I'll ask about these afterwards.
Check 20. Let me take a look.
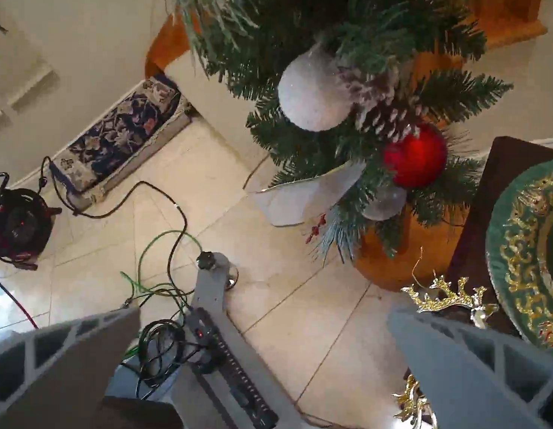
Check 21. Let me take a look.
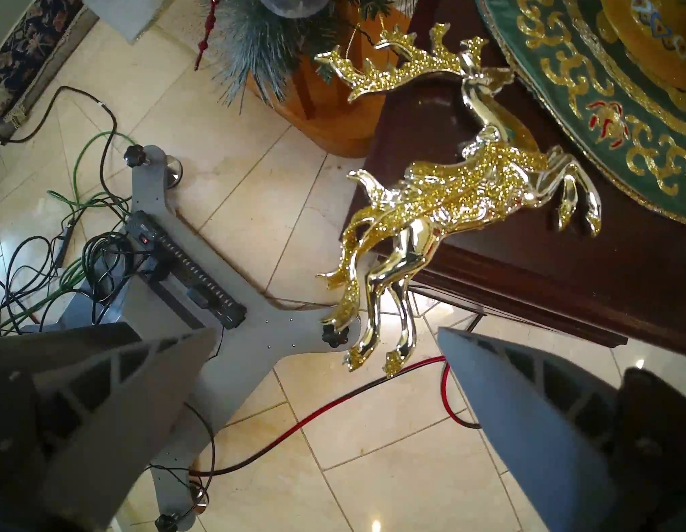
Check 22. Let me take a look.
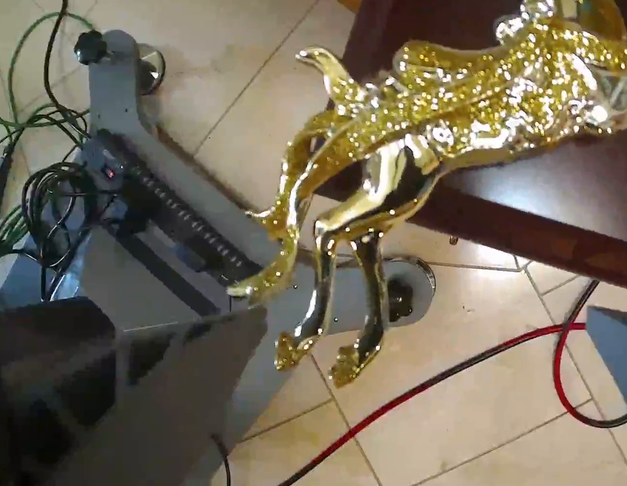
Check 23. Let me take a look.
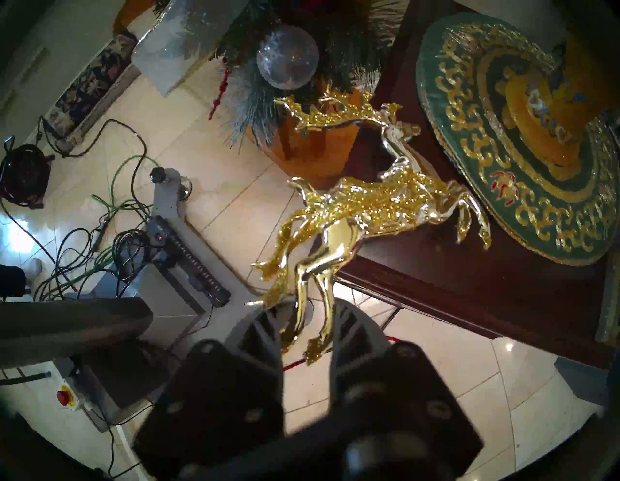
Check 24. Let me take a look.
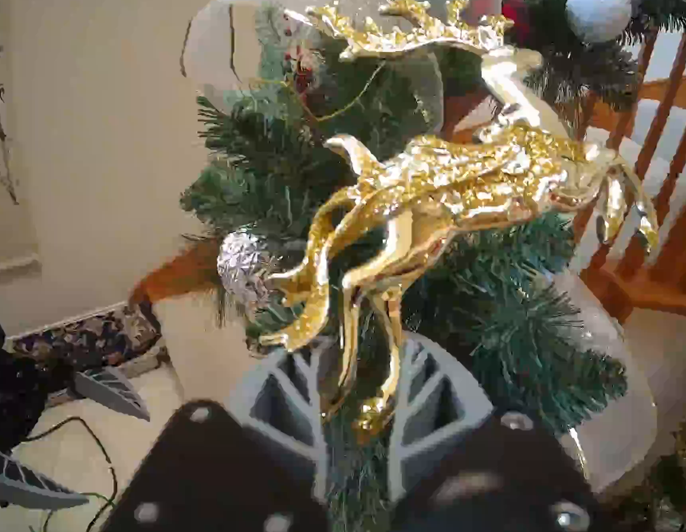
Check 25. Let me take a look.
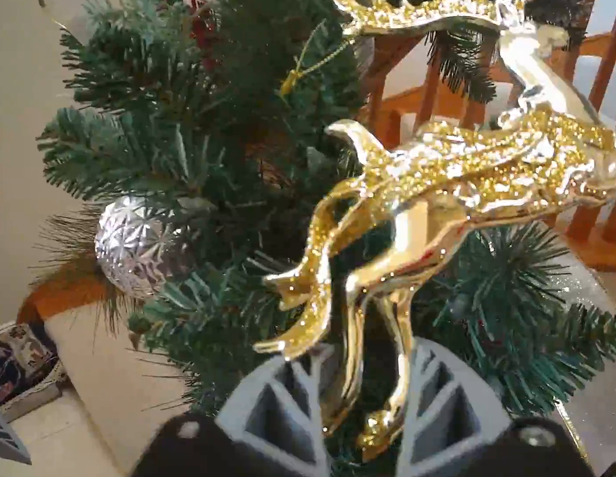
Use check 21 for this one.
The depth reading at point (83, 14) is 3 ft.
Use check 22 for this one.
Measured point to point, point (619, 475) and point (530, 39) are 3 ft apart.
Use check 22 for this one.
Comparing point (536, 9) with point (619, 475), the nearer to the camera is point (536, 9).
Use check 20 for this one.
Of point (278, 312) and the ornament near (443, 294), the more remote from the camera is point (278, 312).
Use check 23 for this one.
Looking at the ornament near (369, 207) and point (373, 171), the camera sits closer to the ornament near (369, 207).
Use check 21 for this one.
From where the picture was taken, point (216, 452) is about 3 ft away.
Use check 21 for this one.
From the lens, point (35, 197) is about 3 ft away.
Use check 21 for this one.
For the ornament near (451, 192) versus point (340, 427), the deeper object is point (340, 427).
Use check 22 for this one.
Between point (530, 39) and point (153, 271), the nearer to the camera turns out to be point (530, 39).
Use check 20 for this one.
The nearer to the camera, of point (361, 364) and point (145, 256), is point (361, 364).
